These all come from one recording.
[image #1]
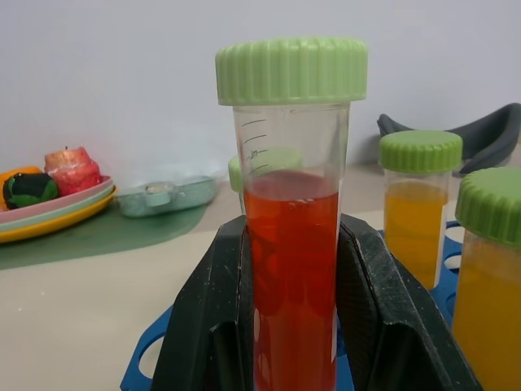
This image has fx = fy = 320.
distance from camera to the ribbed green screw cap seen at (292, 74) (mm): 62
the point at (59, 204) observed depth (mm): 387
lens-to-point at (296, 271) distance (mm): 79
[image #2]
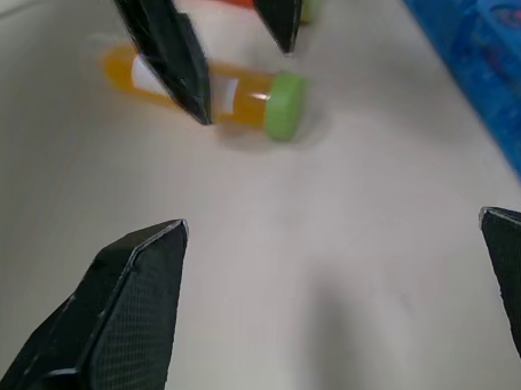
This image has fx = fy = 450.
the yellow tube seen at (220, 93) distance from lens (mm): 215
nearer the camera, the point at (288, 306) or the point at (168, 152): point at (288, 306)
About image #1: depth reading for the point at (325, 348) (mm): 90
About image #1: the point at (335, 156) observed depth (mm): 74
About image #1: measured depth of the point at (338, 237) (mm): 83
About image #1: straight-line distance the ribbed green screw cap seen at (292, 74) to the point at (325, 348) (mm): 73
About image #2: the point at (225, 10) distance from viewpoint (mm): 304
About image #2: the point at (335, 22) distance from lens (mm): 307
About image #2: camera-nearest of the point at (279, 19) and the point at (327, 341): point at (327, 341)
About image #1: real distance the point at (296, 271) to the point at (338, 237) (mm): 14
